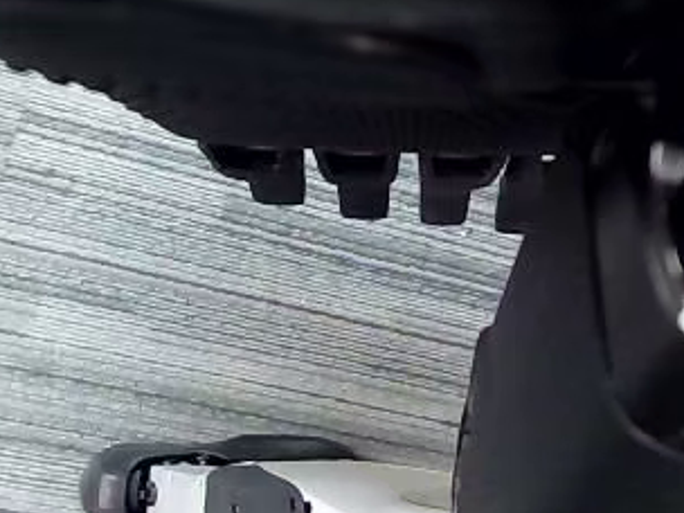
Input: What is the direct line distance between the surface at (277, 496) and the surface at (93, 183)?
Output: 12.3 inches.
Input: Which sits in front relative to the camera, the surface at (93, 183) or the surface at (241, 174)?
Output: The surface at (241, 174).
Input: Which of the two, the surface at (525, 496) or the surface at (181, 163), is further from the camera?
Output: The surface at (181, 163).
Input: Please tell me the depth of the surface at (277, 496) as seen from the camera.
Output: 11.6 inches.
